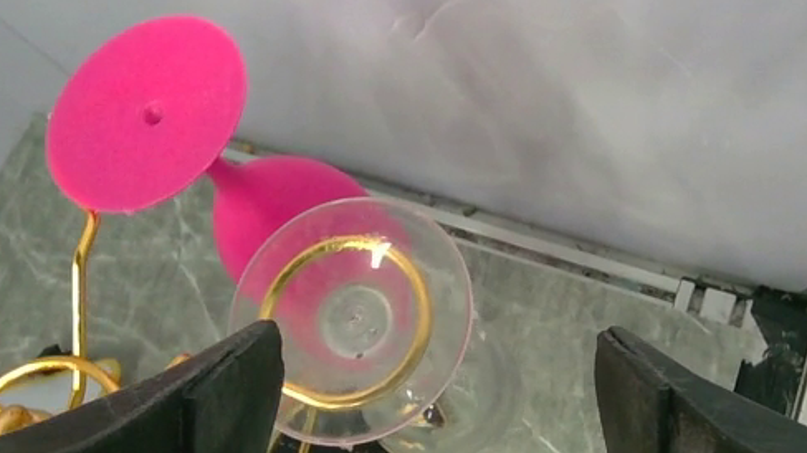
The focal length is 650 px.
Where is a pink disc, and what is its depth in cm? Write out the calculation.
Location: (144, 116)
Endpoints: (66, 195), (227, 33)
Size in the image = sqrt((227 - 66)**2 + (195 - 33)**2) = 228 px
True size ~ 7.4 cm
Distance = focal length * true size / size in the image = 650 * 7.4 / 228 = 21.1 cm
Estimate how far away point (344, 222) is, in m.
0.193
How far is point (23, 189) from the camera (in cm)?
62.7
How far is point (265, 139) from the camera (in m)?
0.608
